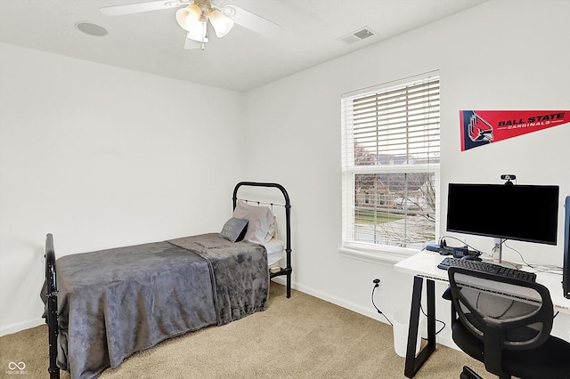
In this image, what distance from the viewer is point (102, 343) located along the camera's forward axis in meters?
2.23

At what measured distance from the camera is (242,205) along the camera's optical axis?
3877 millimetres

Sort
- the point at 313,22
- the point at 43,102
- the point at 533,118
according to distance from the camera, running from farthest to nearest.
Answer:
the point at 43,102
the point at 313,22
the point at 533,118

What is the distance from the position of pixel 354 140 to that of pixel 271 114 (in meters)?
1.32

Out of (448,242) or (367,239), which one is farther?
(367,239)

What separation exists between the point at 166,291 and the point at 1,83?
235 centimetres

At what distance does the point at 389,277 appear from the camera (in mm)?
2811

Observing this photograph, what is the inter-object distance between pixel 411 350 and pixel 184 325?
71.7 inches

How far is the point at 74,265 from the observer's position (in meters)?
2.64

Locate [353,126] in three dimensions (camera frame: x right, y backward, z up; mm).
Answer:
(693, -3135, 638)

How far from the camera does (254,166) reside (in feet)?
14.2

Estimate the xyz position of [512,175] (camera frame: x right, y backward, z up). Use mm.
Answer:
(1471, -1993, 89)

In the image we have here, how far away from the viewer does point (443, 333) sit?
97.1 inches

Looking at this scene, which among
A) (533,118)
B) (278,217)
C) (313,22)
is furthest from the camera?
(278,217)

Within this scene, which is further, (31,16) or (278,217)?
(278,217)

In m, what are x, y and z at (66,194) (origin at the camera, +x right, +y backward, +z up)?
(-2.16, -3.05, -0.05)

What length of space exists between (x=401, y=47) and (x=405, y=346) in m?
2.42

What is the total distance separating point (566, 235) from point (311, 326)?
202cm

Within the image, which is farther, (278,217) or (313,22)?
(278,217)

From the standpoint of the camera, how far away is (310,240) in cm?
355

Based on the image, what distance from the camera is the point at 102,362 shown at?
2234 millimetres

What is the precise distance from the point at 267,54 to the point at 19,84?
2286mm

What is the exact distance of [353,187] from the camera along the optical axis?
3.18 m
